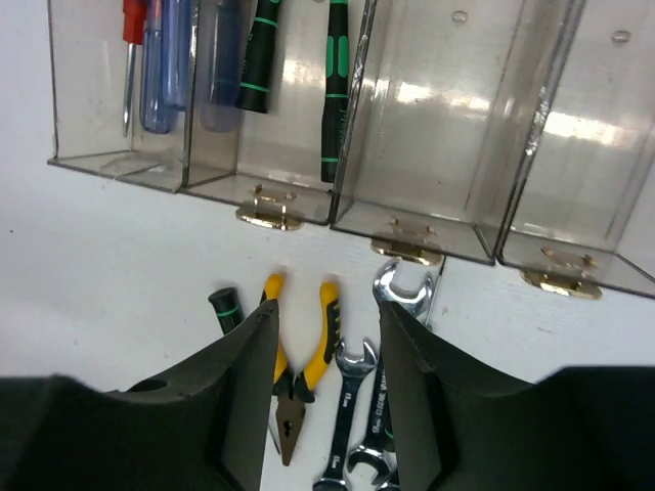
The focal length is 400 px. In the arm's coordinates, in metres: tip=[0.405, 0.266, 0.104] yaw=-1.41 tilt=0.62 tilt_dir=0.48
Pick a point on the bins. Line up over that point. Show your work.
Bins: pixel (430, 219)
Spot straight below the gripper: (368, 239)
Gap right in the picture ~ 0.038 m
Gap up in the picture ~ 0.015 m
Picture right, in the arm's axes = (cos(yaw), sin(yaw)) = (cos(-1.41), sin(-1.41)) = (0.160, -0.987)
Picture up, in the arm's axes = (-sin(yaw), cos(yaw)) = (0.987, 0.160)
Move = gap right * picture right + gap up * picture up = 0.038 * (0.160, -0.987) + 0.015 * (0.987, 0.160) = (0.021, -0.035) m
Target = tip + move = (0.405, 0.266) + (0.021, -0.035) = (0.426, 0.231) m
Distance to move = sqrt(0.021**2 + (-0.035)**2) = 0.041 m
Lined up before the move (within 0.02 m)? 0.041 >= 0.02, so no
